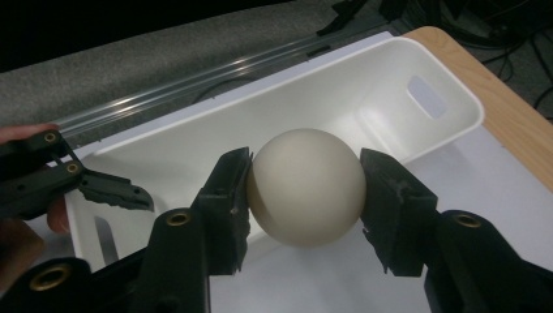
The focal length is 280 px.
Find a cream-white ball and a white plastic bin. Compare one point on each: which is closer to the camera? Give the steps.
Cream-white ball: at (307, 185), depth ≈ 8.4 cm
White plastic bin: at (391, 78), depth ≈ 26.4 cm
Comparison: 8.4 < 26.4
Answer: cream-white ball
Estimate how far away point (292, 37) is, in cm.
130.0
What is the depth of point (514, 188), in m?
0.278
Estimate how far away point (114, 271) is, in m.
0.063
